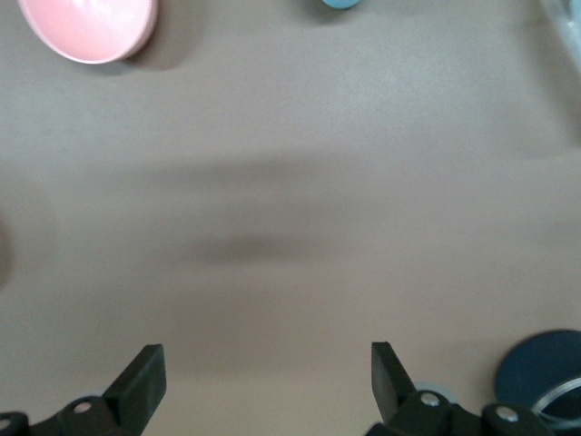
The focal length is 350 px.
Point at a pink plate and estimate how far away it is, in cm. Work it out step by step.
Position in the image: (85, 31)
Opposite edges: (34, 31), (152, 31)
Size in pixels = 152 - 34 = 118 px
Actual size ~ 12.3 cm
Depth = focal length * actual size / size in pixels = 350 * 12.3 / 118 = 36.5 cm
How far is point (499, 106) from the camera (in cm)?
38.0
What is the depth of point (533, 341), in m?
0.44
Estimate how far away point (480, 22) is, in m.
0.36
